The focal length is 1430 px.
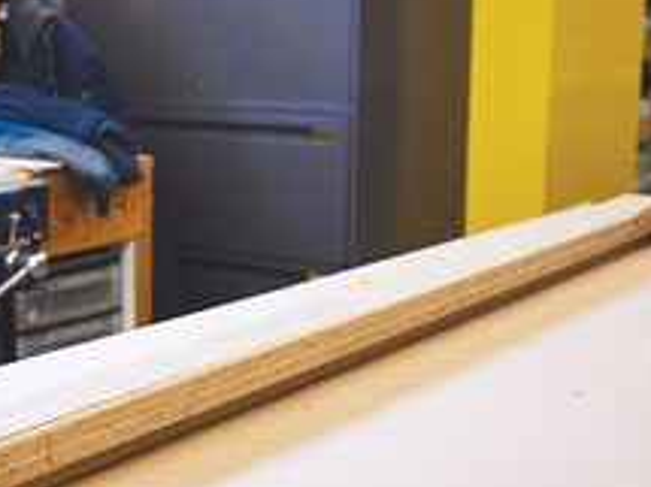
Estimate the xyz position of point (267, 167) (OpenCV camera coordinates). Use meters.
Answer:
(-0.16, -0.20, 3.93)

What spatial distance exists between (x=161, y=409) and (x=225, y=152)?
8.98 ft

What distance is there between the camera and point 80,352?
150 cm

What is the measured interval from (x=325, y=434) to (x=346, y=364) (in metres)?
0.22

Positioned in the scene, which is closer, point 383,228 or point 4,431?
point 4,431

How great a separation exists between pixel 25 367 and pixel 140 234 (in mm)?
2178

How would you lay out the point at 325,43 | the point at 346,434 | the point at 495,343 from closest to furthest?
1. the point at 346,434
2. the point at 495,343
3. the point at 325,43

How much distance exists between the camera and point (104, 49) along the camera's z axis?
13.5ft

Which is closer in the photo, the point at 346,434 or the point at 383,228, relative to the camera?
the point at 346,434

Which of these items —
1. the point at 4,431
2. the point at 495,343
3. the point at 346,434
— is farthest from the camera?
the point at 495,343

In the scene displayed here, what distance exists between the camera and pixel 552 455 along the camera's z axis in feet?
4.37

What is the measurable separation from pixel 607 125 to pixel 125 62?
153cm

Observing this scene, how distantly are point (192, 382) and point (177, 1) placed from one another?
2.78 metres

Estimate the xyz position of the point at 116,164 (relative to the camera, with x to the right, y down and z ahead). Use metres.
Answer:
(-0.50, -0.19, 3.43)

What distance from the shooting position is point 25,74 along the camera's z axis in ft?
12.5

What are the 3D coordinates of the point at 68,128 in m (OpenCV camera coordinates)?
(-0.62, -0.28, 3.46)

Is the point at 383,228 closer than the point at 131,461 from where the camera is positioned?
No

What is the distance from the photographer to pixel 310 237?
12.8 feet

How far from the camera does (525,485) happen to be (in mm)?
1247

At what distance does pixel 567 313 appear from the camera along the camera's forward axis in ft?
6.13

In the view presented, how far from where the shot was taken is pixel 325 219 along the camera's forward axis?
12.7 feet

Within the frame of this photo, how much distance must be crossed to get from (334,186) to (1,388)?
2.51m

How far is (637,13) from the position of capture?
15.5ft
